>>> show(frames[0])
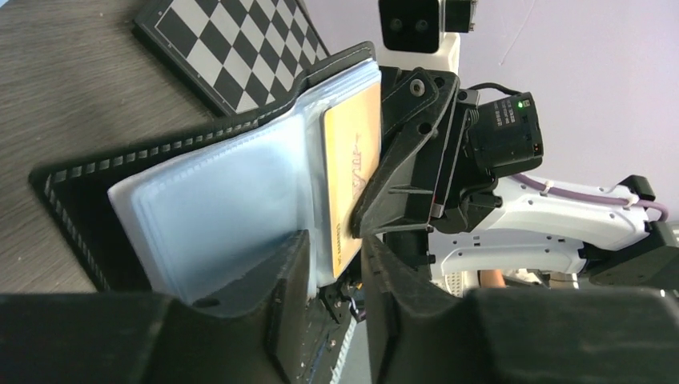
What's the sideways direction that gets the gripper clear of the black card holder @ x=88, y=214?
right
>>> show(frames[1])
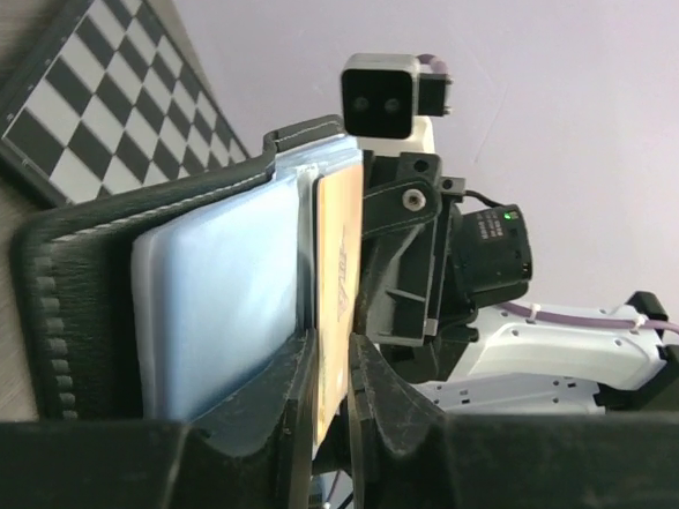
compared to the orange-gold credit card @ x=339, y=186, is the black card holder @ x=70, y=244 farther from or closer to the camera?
closer
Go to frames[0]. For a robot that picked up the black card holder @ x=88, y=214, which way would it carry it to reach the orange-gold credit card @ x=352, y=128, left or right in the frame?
right
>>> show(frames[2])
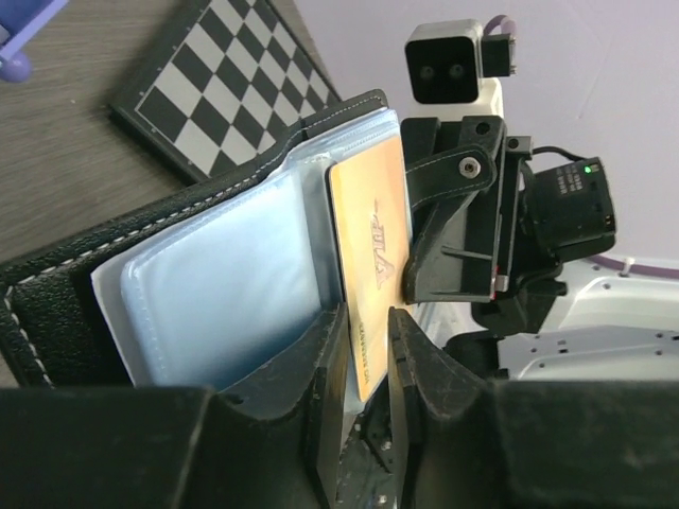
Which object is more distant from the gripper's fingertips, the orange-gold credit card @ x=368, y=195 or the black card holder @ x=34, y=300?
the black card holder
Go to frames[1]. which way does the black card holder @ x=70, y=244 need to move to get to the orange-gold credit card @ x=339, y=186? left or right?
right
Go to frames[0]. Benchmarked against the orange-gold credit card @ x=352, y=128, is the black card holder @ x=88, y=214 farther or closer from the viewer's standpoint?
closer
